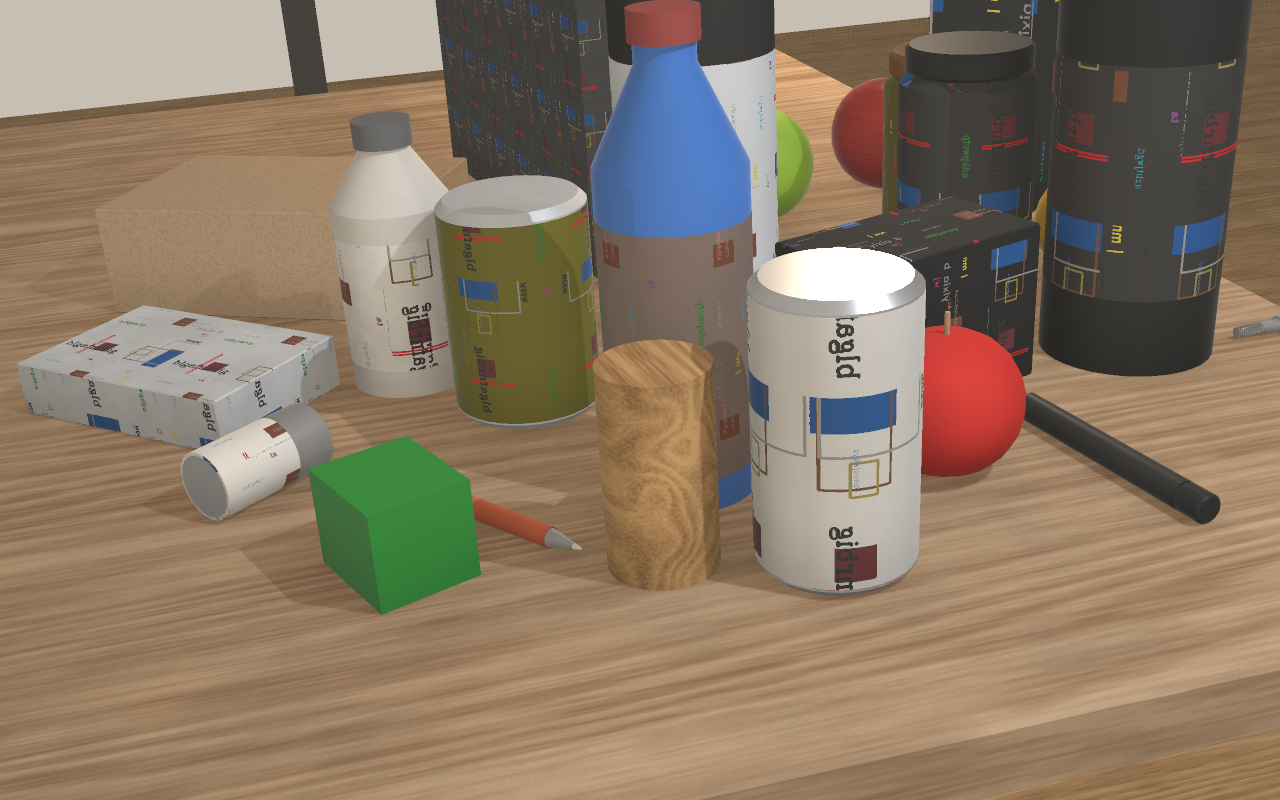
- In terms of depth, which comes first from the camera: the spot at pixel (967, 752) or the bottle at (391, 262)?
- The spot at pixel (967, 752)
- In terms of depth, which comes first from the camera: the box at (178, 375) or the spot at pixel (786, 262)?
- The spot at pixel (786, 262)
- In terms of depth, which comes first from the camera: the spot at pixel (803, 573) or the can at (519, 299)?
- The spot at pixel (803, 573)
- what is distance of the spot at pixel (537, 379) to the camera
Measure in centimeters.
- Approx. 69.8 centimeters
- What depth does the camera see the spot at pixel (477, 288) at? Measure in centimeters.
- Approx. 68.1 centimeters
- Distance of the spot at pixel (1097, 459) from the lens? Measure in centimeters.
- Approx. 63.9 centimeters
